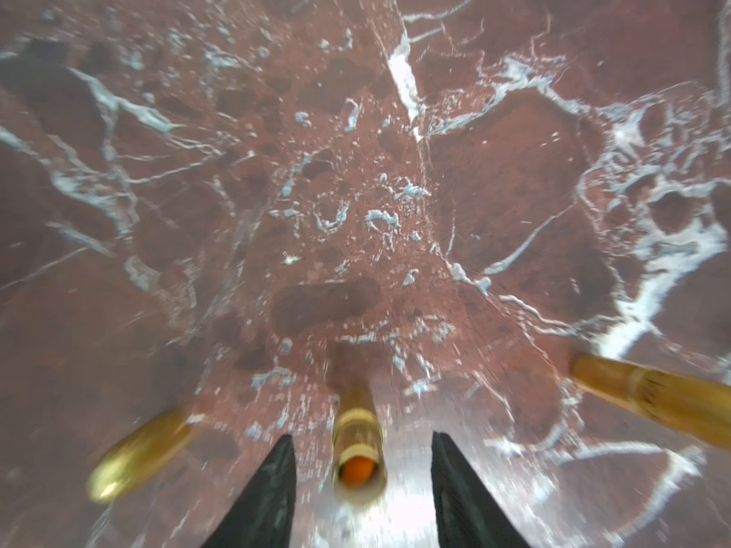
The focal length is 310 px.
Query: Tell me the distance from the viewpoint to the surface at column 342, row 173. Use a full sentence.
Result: Measured from the camera, the surface at column 342, row 173 is 15.4 centimetres away.
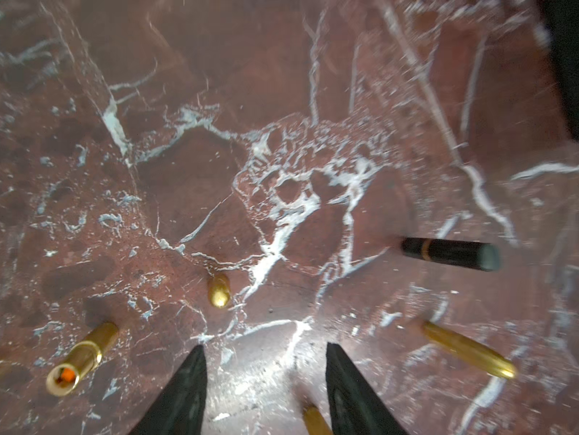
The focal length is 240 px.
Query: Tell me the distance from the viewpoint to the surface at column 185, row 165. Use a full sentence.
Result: Measured from the camera, the surface at column 185, row 165 is 20.2 centimetres away.
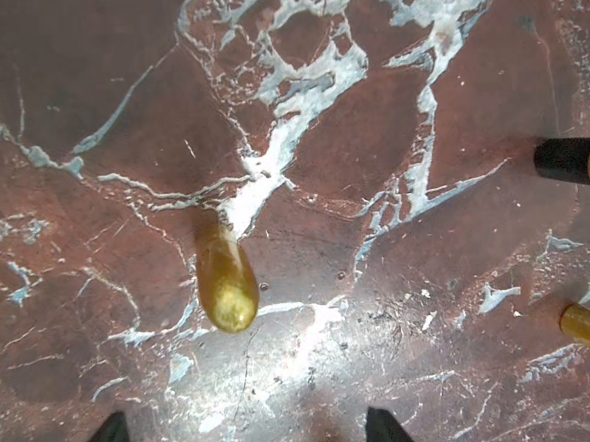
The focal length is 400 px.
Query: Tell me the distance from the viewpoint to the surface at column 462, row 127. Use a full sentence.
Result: Measured from the camera, the surface at column 462, row 127 is 20.1 centimetres away.
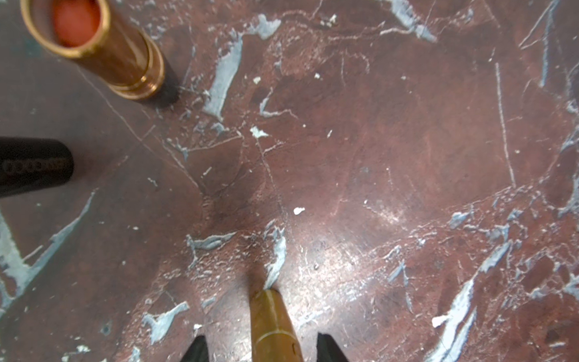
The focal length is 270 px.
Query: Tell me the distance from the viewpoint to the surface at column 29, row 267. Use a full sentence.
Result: Measured from the camera, the surface at column 29, row 267 is 11.1 centimetres away.
